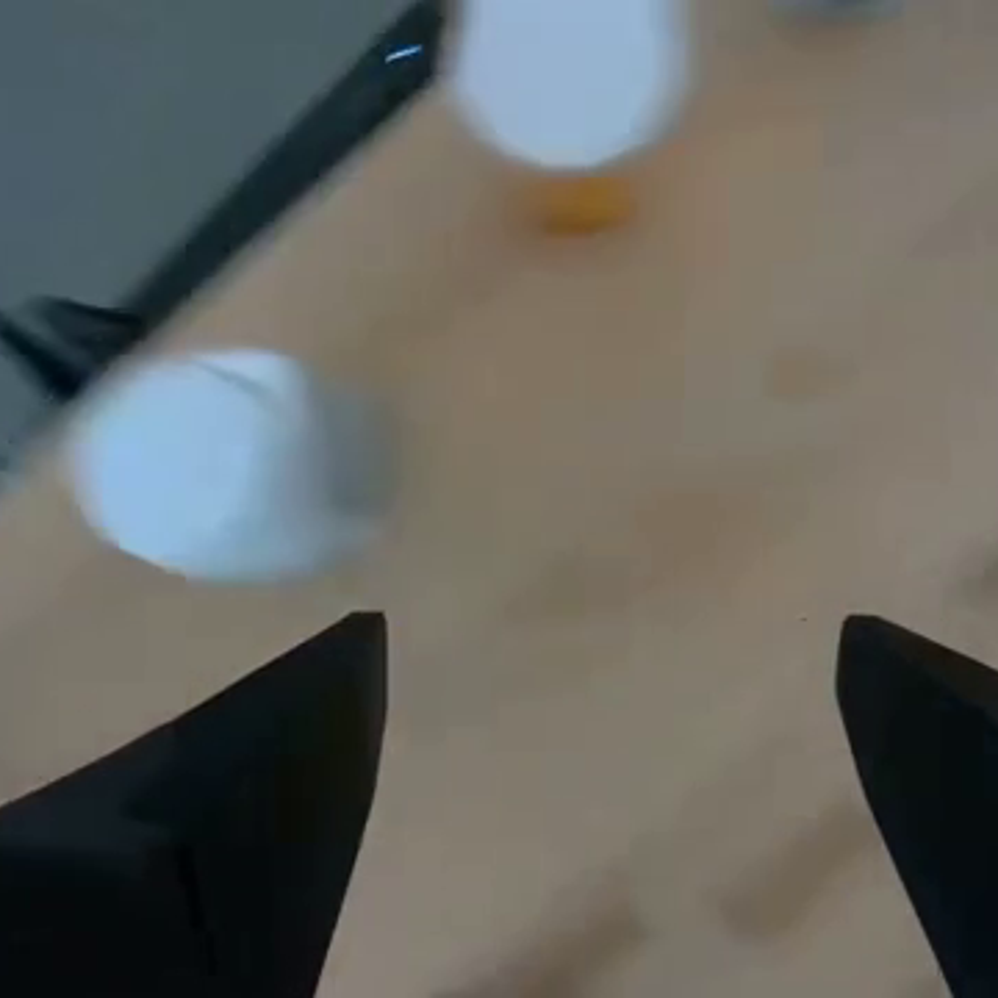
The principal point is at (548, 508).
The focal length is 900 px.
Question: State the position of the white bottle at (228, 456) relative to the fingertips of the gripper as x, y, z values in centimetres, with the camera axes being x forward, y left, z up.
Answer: (5.8, 7.0, 2.9)

